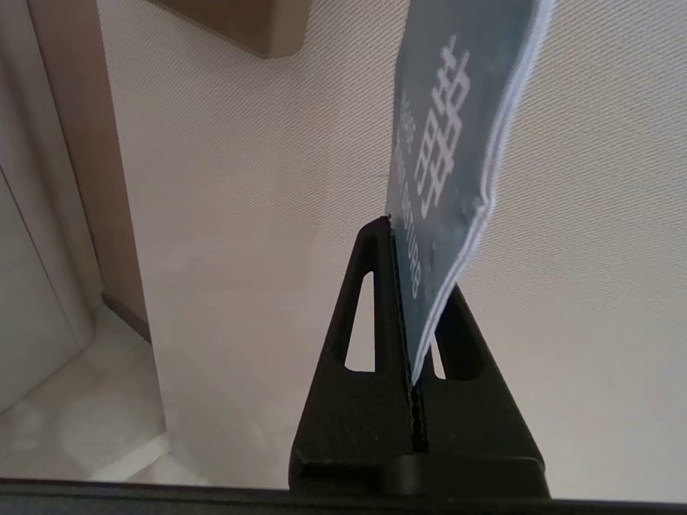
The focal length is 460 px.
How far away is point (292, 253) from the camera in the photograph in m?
0.30

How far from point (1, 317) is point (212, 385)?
46.4 centimetres

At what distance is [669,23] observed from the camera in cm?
14.9

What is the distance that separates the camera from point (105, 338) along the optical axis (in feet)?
3.18

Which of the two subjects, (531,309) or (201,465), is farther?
(201,465)

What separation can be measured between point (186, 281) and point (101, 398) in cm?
66.6

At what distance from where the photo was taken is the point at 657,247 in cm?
19.6

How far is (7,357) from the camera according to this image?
79.3 centimetres

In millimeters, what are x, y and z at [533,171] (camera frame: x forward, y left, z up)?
(199, -82, 37)

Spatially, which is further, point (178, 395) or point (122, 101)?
point (178, 395)

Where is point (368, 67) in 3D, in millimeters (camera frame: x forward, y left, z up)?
(201, -10, 83)

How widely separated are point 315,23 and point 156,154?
153 mm

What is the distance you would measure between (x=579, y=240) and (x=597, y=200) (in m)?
0.02

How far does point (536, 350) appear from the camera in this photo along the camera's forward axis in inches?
10.49

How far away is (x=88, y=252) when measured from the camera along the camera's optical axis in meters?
0.84

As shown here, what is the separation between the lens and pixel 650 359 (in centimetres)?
23.7

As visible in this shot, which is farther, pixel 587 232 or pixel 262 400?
pixel 262 400

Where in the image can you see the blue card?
(455, 108)
